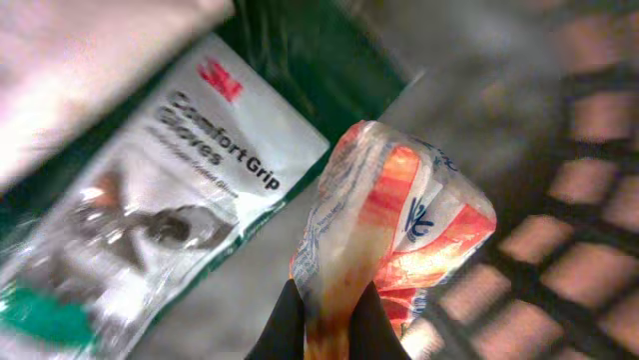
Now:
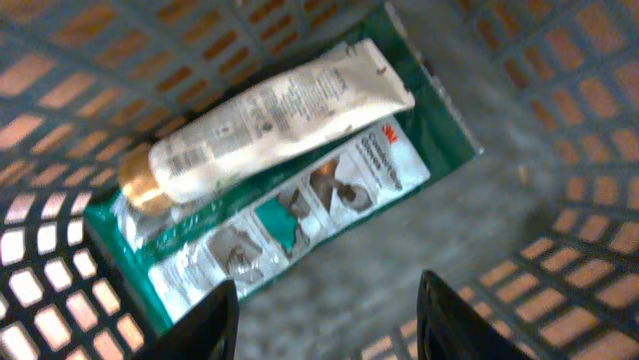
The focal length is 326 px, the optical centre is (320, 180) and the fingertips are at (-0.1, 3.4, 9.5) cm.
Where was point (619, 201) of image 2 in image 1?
out of view
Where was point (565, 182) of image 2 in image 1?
[569, 106]
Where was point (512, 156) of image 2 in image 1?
[474, 72]
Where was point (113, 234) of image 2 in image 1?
out of view
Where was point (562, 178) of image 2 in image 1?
[564, 98]
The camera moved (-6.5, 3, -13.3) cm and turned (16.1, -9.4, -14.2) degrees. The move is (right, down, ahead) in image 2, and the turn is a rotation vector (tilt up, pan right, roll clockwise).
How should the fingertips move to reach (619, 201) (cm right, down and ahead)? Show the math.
Match in image 1: out of view, so can't triangulate
Depth by eye ≈ 20.3 cm
Right of the camera ≈ 18.9 cm
Down from the camera ≈ 1.3 cm
Offset = (right, down, depth) − fingertips = (18.9, 1.3, 20.3) − (-0.1, 3.4, 9.5) = (19.0, -2.1, 10.8) cm
Is that point where the fingertips would close? no
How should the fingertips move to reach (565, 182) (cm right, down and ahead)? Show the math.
Match in image 1: (569, 106)
Lens distortion: small
Corrected for the turn = (569, 106) rotated by (-16.1, 9.4, 14.2) degrees = (668, 275)
Disparity in x = 668 − 565 = 103 px
Pixels from centre = 668 − 320 = 348 px
Depth = (focal length × move right − pixels from centre × move ahead) / disparity = (326 × (-6.5) − 348 × (-13.3)) / 103 = (-2119 − (-4628.4)) / 103 = 2509.4 / 103 = 24.4 cm
Right of the camera ≈ 18.7 cm
Down from the camera ≈ 0.1 cm
Offset = (right, down, depth) − fingertips = (18.7, 0.1, 24.4) − (-0.1, 3.4, 9.5) = (18.8, -3.3, 14.9) cm
Is that point where the fingertips would close? no
